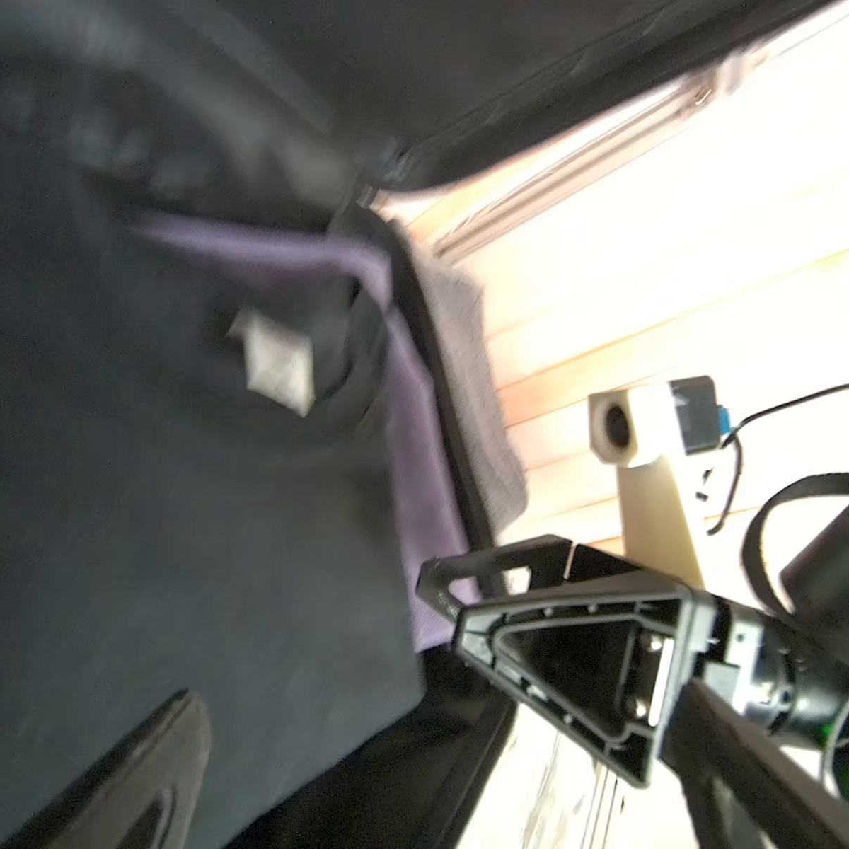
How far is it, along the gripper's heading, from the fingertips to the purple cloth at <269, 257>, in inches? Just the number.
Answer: 9
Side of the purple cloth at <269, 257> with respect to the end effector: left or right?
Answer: left
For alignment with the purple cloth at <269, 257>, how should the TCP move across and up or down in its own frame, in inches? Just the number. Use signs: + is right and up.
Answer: -4, 2
